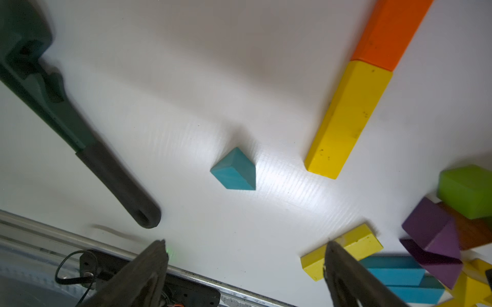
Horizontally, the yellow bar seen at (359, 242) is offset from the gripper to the right.
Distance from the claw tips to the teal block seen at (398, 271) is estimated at 22.1 cm.
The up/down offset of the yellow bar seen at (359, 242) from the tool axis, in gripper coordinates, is 7.8 cm down.
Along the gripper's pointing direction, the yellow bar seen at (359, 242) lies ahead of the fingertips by 6.3 cm.
